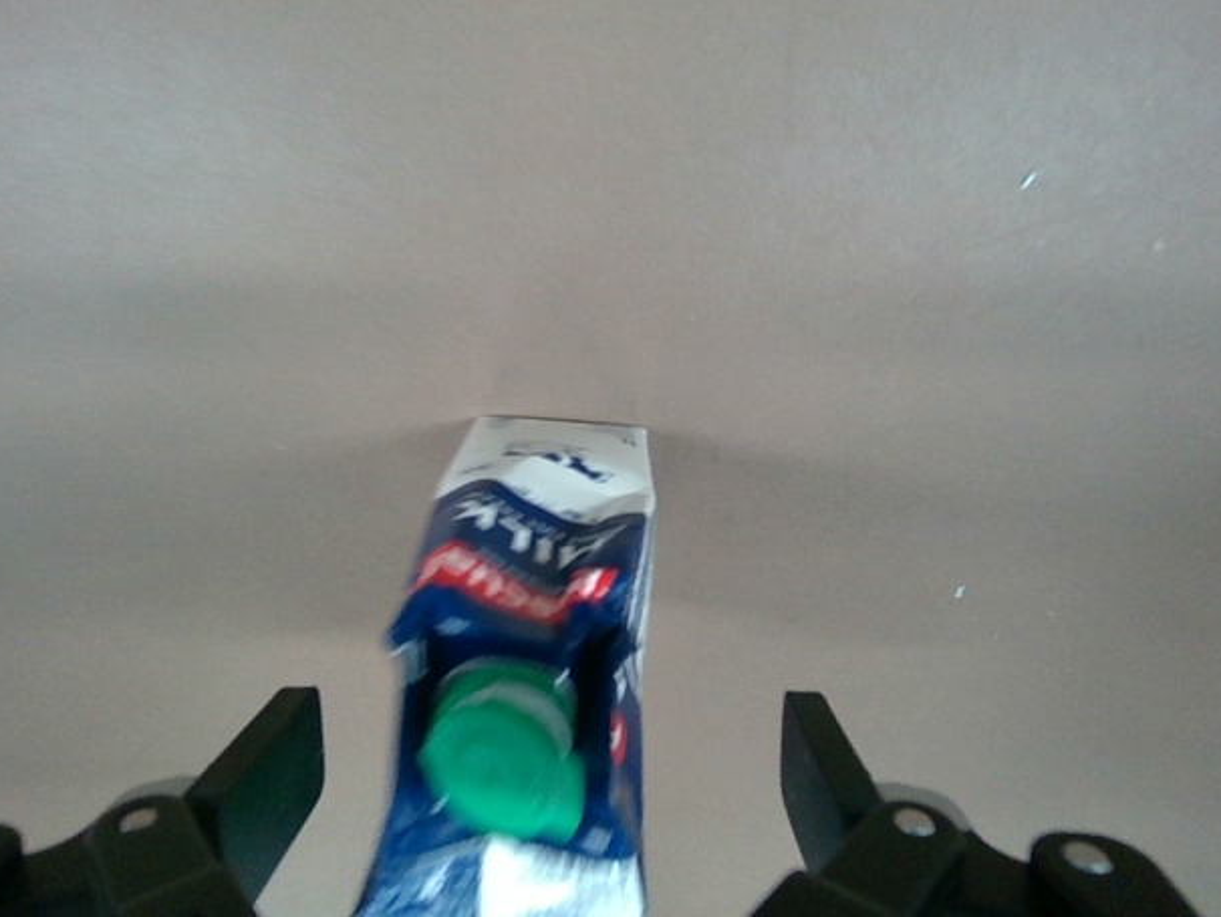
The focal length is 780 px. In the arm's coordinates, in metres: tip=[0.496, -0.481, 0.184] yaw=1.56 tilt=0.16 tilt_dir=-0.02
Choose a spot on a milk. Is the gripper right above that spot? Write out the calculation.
Milk: pixel (528, 676)
Where the gripper would land: (551, 737)
Gap right in the picture: about -0.004 m
Gap up in the picture: about 0.013 m
Picture right, in the arm's axes = (cos(yaw), sin(yaw)) = (cos(1.56), sin(1.56)) = (0.011, 1.000)
Picture up, in the arm's axes = (-sin(yaw), cos(yaw)) = (-1.000, 0.011)
Move = gap right * picture right + gap up * picture up = -0.004 * (0.011, 1.000) + 0.013 * (-1.000, 0.011) = (-0.013, -0.004) m
Target = tip + move = (0.496, -0.481) + (-0.013, -0.004) = (0.483, -0.485) m
Length of the move = sqrt((-0.013)^2 + (-0.004)^2) = 0.014 m
Lined up (within 0.02 m)? 0.014 < 0.02, so yes
